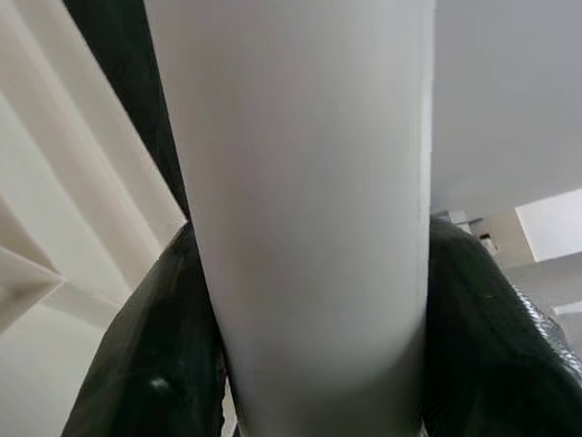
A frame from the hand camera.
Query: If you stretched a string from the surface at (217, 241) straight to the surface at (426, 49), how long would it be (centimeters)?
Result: around 3.6 centimetres
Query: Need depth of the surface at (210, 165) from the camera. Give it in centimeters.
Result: around 5.7 centimetres
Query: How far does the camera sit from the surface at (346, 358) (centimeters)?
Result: around 6.1 centimetres
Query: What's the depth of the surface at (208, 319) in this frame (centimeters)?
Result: around 6.5 centimetres
